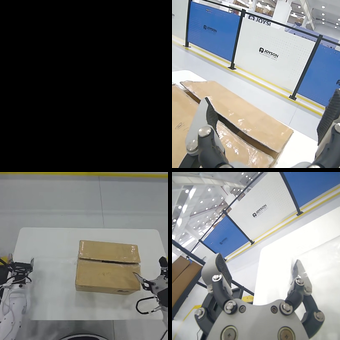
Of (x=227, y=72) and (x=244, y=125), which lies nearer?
(x=244, y=125)

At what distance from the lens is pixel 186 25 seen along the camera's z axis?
2.95 m

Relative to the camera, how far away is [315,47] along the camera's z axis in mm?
1911

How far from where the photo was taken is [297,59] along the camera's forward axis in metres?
2.11

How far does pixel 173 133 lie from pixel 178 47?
3280mm

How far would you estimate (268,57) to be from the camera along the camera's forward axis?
7.824 ft

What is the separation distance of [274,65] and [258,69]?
37.2 centimetres

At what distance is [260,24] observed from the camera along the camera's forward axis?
2.28 meters

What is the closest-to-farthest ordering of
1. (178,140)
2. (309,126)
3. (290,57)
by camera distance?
(178,140) < (309,126) < (290,57)

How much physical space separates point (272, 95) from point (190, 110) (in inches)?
73.77

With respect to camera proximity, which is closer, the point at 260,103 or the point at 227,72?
the point at 260,103

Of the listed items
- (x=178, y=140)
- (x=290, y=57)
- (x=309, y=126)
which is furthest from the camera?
(x=290, y=57)

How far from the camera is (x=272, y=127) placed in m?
0.32

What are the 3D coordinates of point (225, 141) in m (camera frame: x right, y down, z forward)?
(-0.062, 0.116, 0.255)

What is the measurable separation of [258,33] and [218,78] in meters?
1.08

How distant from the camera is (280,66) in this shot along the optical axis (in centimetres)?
230.8

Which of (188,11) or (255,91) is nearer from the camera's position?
(255,91)

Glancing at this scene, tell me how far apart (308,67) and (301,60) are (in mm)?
181

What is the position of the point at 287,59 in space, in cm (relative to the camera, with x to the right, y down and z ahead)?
(55.4, -39.7, 220.6)

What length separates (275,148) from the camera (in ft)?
0.78

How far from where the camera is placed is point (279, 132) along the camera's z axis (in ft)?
1.00

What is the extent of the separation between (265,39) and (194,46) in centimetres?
177.0

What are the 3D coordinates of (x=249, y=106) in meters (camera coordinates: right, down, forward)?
(-0.020, 0.073, 0.373)
